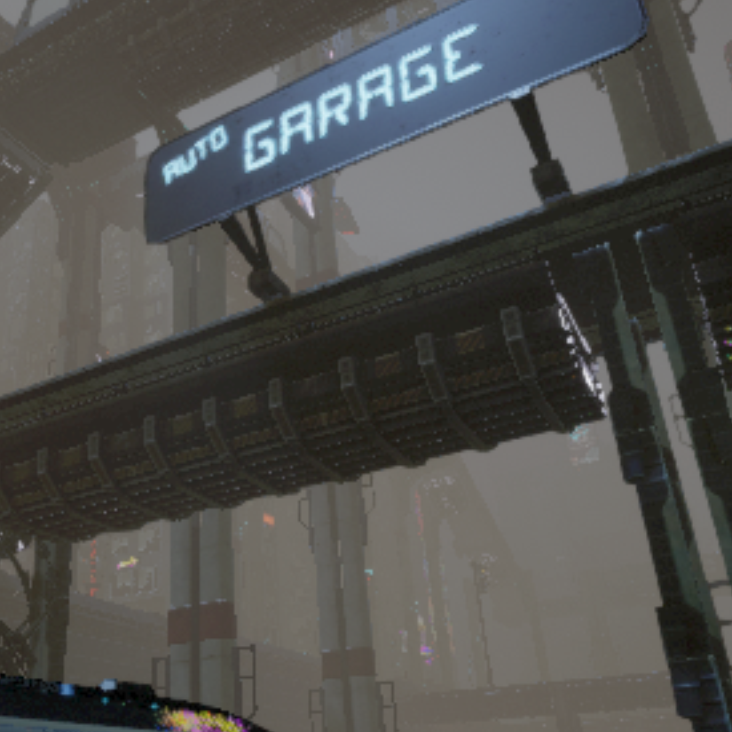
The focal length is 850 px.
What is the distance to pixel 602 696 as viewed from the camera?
61.7m

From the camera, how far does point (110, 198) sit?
54.0 metres

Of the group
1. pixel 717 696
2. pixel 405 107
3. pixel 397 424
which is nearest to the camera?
pixel 717 696

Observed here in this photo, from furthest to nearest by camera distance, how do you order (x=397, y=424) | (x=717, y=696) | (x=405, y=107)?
(x=397, y=424), (x=405, y=107), (x=717, y=696)

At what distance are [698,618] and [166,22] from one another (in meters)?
25.5

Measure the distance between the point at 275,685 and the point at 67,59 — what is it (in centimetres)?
3773

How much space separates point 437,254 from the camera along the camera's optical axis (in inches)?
527

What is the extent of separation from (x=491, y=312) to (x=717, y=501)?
4.11m

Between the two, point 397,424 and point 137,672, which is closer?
point 397,424

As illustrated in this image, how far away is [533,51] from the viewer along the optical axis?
39.3 feet

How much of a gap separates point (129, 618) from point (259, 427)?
100.0 feet

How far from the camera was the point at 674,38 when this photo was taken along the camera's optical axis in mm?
26071

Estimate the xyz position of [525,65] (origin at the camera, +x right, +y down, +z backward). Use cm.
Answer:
(198, -393, -1193)

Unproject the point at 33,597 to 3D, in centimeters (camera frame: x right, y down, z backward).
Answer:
(-784, 544, -1874)

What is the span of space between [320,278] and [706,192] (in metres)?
30.0

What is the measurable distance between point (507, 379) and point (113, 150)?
42668mm

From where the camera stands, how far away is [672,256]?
42.6 ft

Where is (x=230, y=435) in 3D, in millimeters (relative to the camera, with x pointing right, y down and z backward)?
(-2486, 1249, -14896)

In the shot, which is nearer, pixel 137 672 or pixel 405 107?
pixel 405 107

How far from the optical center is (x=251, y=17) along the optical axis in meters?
28.3

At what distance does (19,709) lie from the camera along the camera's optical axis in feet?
13.7

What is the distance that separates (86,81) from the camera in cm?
3103
